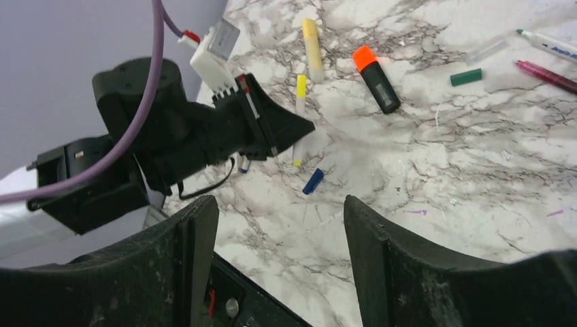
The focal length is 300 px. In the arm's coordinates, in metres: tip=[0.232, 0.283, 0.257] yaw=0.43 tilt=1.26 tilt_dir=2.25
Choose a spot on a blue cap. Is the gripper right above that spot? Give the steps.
Blue cap: at (317, 176)
Where the gripper would land: (422, 231)
Error right in the image ≈ -0.131 m
Error up in the image ≈ 0.084 m
Image right, in the arm's axes = (cos(yaw), sin(yaw)) = (cos(0.43), sin(0.43)) = (0.909, 0.417)
Image up, in the arm's axes = (-sin(yaw), cos(yaw)) = (-0.417, 0.909)
Move = error right · image right + error up · image up = -0.131 · (0.909, 0.417) + 0.084 · (-0.417, 0.909) = (-0.154, 0.022) m
New position = tip + move = (0.232, 0.283) + (-0.154, 0.022) = (0.078, 0.305) m
Distance to move = √((-0.154)² + 0.022²) = 0.156 m
Lined up (within 0.02 m)? 0.156 ≥ 0.02, so no
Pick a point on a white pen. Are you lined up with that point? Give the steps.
White pen: at (541, 41)
Where the gripper would land: (422, 231)
Error right in the image ≈ 0.141 m
Error up in the image ≈ 0.174 m
Image right, in the arm's axes = (cos(yaw), sin(yaw)) = (cos(0.43), sin(0.43)) = (0.909, 0.417)
Image up, in the arm's axes = (-sin(yaw), cos(yaw)) = (-0.417, 0.909)
Move = error right · image right + error up · image up = 0.141 · (0.909, 0.417) + 0.174 · (-0.417, 0.909) = (0.056, 0.217) m
New position = tip + move = (0.232, 0.283) + (0.056, 0.217) = (0.288, 0.500) m
Distance to move = √(0.056² + 0.217²) = 0.224 m
Lined up (within 0.02 m)? 0.224 ≥ 0.02, so no
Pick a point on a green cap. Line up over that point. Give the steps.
Green cap: at (469, 76)
Where the gripper would land: (422, 231)
Error right in the image ≈ 0.076 m
Error up in the image ≈ 0.162 m
Image right, in the arm's axes = (cos(yaw), sin(yaw)) = (cos(0.43), sin(0.43)) = (0.909, 0.417)
Image up, in the arm's axes = (-sin(yaw), cos(yaw)) = (-0.417, 0.909)
Move = error right · image right + error up · image up = 0.076 · (0.909, 0.417) + 0.162 · (-0.417, 0.909) = (0.002, 0.179) m
New position = tip + move = (0.232, 0.283) + (0.002, 0.179) = (0.234, 0.462) m
Distance to move = √(0.002² + 0.179²) = 0.179 m
Lined up to begin with (within 0.02 m)? 0.179 ≥ 0.02, so no
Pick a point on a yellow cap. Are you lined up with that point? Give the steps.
Yellow cap: at (299, 78)
Where the gripper would land: (422, 231)
Error right in the image ≈ -0.153 m
Error up in the image ≈ 0.252 m
Image right, in the arm's axes = (cos(yaw), sin(yaw)) = (cos(0.43), sin(0.43)) = (0.909, 0.417)
Image up, in the arm's axes = (-sin(yaw), cos(yaw)) = (-0.417, 0.909)
Move = error right · image right + error up · image up = -0.153 · (0.909, 0.417) + 0.252 · (-0.417, 0.909) = (-0.244, 0.165) m
New position = tip + move = (0.232, 0.283) + (-0.244, 0.165) = (-0.012, 0.448) m
Distance to move = √((-0.244)² + 0.165²) = 0.295 m
Lined up (within 0.02 m)? 0.295 ≥ 0.02, so no
